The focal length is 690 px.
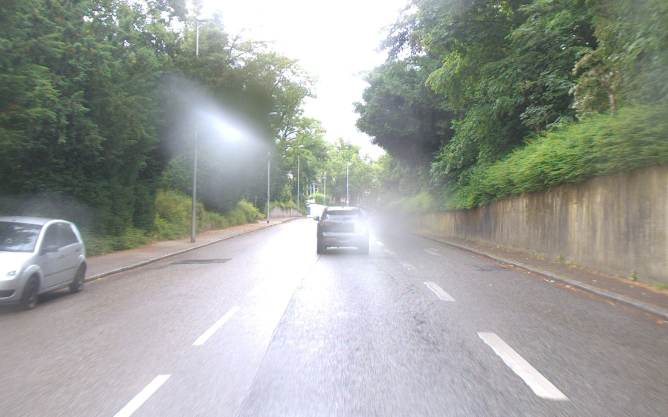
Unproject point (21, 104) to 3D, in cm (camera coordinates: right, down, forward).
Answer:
(-659, -211, 1473)

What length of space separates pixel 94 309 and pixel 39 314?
2.87 feet

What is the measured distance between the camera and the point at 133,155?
2532cm

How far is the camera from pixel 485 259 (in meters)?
22.6

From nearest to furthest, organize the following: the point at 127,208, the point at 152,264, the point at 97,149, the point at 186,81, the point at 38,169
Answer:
the point at 38,169
the point at 97,149
the point at 152,264
the point at 127,208
the point at 186,81

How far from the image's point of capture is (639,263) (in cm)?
1398

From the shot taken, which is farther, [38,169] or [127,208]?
[127,208]

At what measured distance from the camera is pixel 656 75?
12.4 metres

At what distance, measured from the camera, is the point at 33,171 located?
19.2 meters

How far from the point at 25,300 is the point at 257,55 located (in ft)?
112

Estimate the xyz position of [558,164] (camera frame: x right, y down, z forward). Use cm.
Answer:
(586, -111, 1780)

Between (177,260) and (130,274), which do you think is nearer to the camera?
(130,274)

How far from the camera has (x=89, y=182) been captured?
22.4 metres

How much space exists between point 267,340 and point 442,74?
24.3 meters

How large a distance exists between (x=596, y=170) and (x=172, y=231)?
23051mm

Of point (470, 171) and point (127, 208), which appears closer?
point (127, 208)

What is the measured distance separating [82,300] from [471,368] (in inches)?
358

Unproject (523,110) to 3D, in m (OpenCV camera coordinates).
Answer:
(7.13, -3.51, 25.63)

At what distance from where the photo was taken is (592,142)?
632 inches

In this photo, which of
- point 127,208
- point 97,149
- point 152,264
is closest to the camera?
point 97,149

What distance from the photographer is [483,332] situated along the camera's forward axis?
29.1 ft

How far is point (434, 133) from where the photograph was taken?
38947mm

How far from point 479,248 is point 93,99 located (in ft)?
49.4
